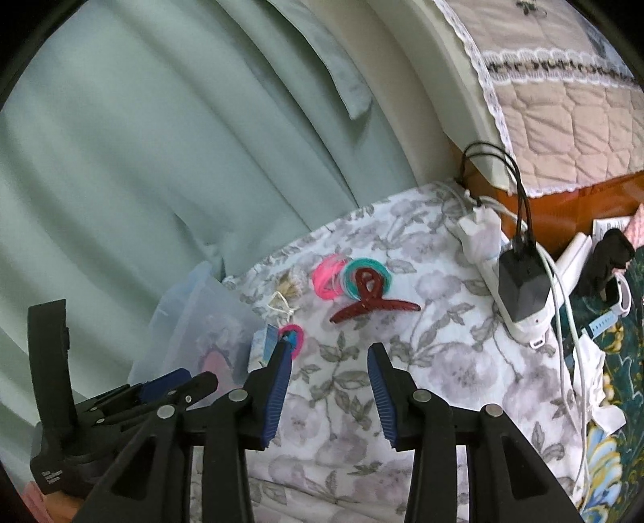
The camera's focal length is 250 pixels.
<question>How much more distant from the viewpoint is the surface at (231, 186) than the surface at (391, 355)?
1) 99 millimeters
2) 166 millimeters
3) 60 millimeters
4) 36 millimeters</question>
<answer>2</answer>
<question>For this image, determine the depth of the surface at (421, 350).
1) 257 millimeters
2) 180 millimeters</question>
<answer>1</answer>
<question>Find the distance between the surface at (391, 355) and the surface at (510, 310).
1) 146 millimeters
2) 98 millimeters</question>
<answer>1</answer>
